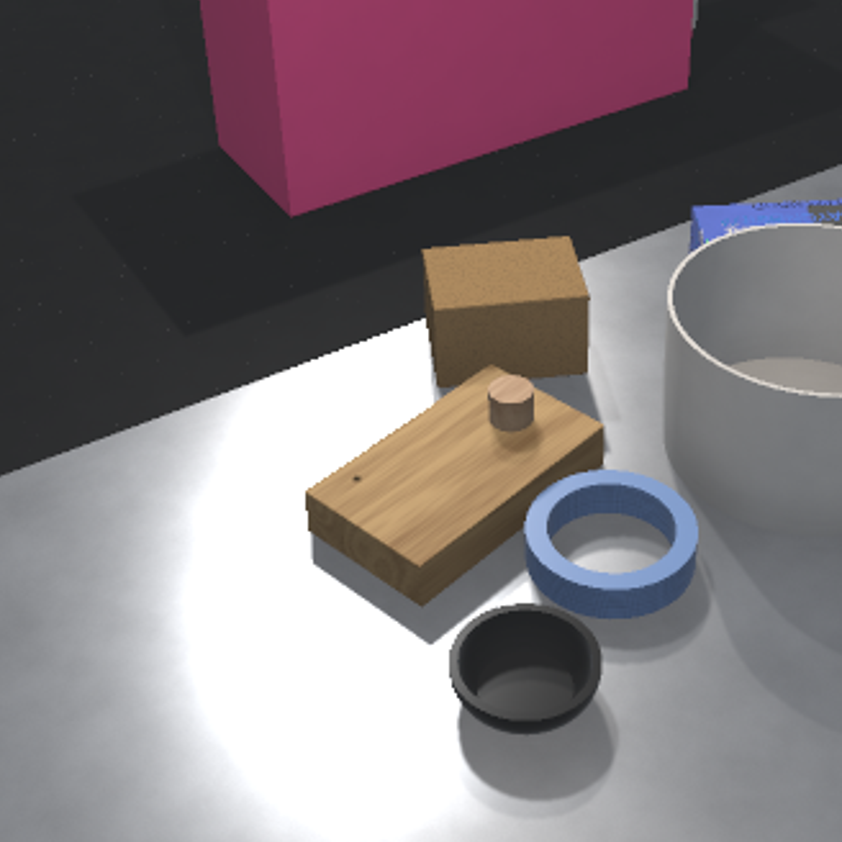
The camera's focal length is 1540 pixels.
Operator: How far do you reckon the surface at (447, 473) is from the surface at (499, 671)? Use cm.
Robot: 13.8
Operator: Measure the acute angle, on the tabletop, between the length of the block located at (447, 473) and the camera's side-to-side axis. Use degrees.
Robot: 46
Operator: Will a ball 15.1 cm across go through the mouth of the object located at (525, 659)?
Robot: No
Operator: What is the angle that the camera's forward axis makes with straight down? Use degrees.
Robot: 51
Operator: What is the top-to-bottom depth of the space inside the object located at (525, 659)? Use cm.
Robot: 2.2
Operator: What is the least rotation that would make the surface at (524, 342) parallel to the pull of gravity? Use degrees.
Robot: 0
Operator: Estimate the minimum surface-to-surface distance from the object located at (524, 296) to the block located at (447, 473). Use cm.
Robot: 2.0
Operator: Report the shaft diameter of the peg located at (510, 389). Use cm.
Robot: 2.8
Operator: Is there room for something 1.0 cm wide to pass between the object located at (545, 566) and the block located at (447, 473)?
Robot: No
